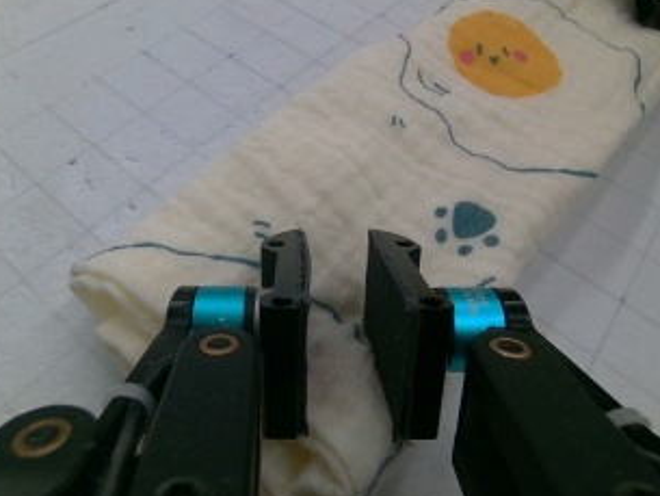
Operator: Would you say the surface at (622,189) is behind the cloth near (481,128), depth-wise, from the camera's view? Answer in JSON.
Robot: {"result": true}
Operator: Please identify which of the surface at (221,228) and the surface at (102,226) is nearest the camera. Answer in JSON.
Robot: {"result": "surface at (221,228)"}
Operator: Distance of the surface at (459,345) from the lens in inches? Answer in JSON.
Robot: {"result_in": 3.0}
